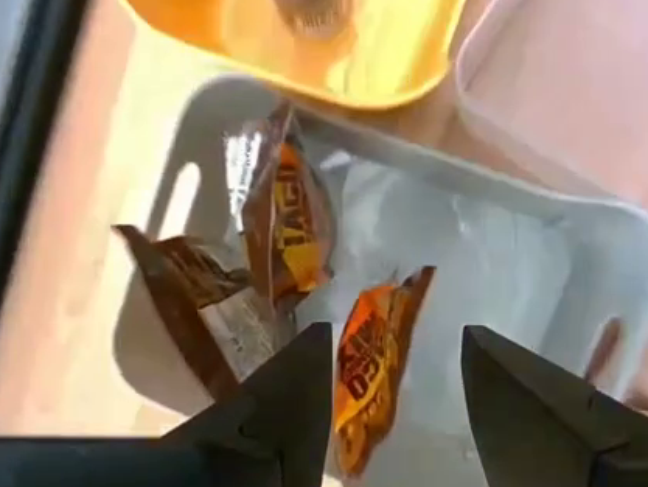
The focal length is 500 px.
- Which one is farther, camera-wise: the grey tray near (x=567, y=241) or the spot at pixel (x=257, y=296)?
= grey tray near (x=567, y=241)
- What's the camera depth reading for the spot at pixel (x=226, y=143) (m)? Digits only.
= 0.231
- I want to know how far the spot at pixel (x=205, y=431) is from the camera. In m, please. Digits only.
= 0.061
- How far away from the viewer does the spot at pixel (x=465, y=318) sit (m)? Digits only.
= 0.265
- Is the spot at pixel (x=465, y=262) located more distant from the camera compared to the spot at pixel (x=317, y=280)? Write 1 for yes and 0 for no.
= 1
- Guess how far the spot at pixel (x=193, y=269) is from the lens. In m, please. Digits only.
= 0.189
